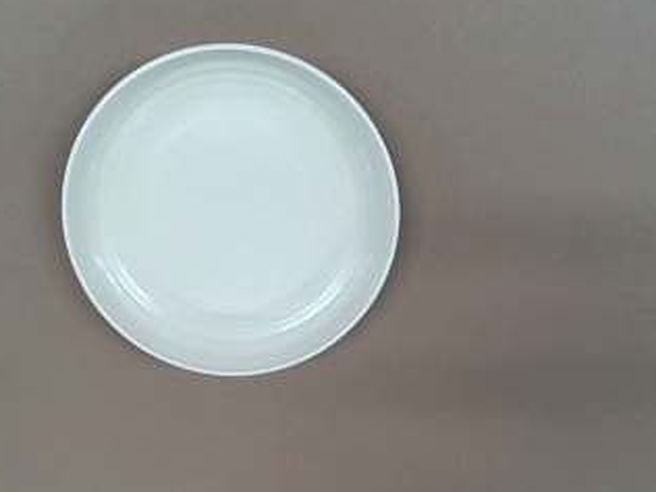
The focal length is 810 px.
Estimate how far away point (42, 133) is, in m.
0.47
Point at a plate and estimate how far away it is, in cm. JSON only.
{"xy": [231, 202], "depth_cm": 48.9}
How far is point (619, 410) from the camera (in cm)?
56.4
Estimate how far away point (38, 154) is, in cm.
47.5
